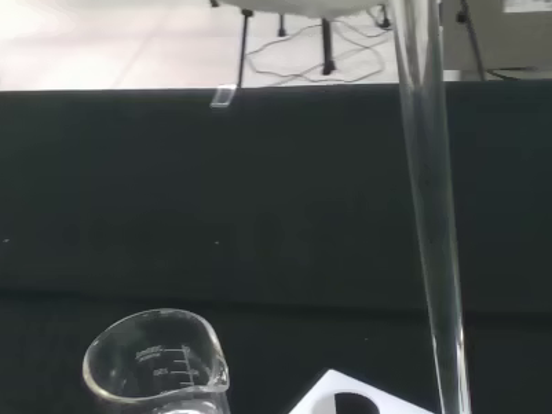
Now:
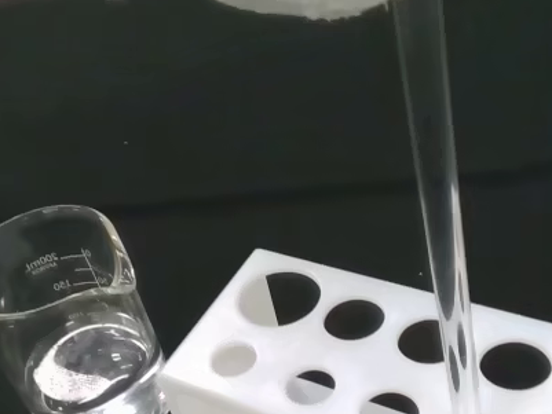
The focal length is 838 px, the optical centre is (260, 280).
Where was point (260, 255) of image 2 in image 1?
[331, 375]
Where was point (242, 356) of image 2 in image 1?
out of view
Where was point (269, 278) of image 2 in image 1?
[337, 396]
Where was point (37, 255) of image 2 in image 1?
[147, 345]
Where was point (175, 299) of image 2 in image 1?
[246, 391]
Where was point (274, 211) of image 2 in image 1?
[339, 323]
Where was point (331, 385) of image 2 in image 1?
out of view
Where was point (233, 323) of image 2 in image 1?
out of view
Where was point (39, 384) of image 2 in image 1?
out of view
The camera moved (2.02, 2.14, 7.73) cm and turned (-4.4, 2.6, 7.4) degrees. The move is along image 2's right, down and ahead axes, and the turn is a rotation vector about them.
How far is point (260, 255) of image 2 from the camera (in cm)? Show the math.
Match in image 1: (331, 375)
Lens distortion: small
Without the rotation = (331, 375) rotated by (4.4, -2.6, -7.4) degrees = (300, 303)
Disparity in y = 303 - 255 = 48 px
Pixels from centre = 303 - 280 = 23 px
Depth = (focal length * move down - pixels from centre * move ahead) / disparity = (838 * 2.14 - 23 * 7.73) / 48 = (1793.32 - 177.79) / 48 = 1615.53 / 48 = 33.7 cm
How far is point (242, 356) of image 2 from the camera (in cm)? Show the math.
Match in image 1: out of view, so can't triangulate
Depth by eye: about 29.8 cm
